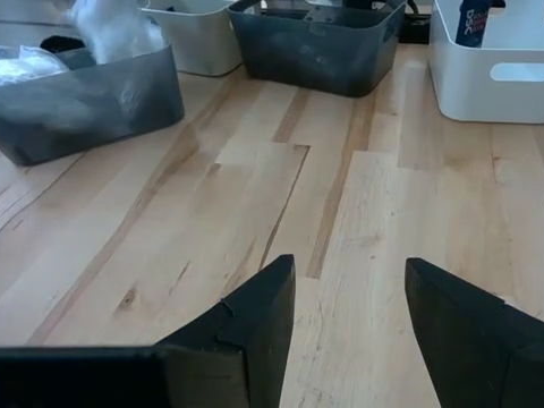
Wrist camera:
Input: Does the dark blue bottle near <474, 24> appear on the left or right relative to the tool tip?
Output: Right
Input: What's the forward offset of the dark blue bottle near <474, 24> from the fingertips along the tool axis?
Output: About 33.6 cm
